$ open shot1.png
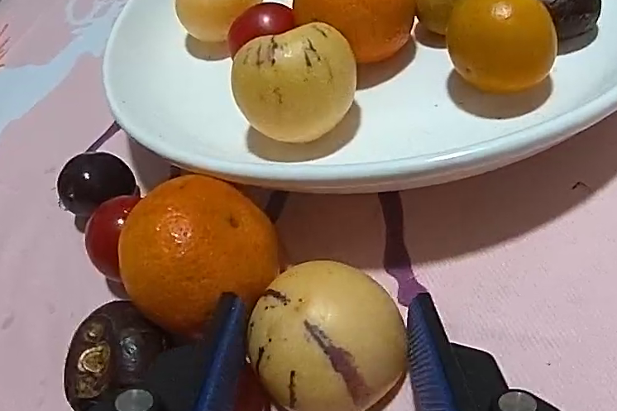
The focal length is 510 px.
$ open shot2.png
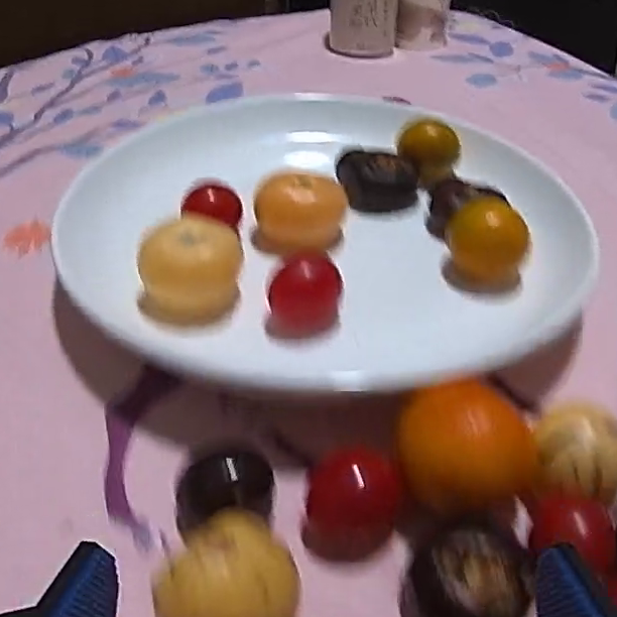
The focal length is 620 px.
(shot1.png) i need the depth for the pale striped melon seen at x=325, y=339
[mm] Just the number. 109
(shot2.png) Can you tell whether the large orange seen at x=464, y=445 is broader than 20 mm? Yes
